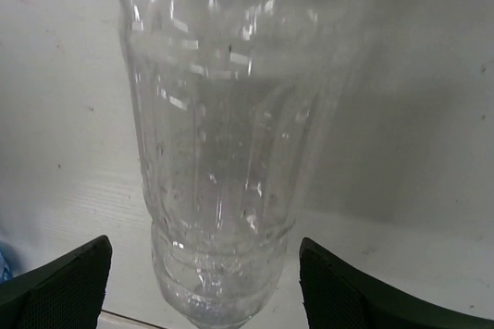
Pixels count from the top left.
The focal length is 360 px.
the bottle @ (210, 152) depth along approach from the jaw tips (mm): 45
lateral gap from the fingertips to the bottle @ (210, 152) (mm; count right as positive): 2
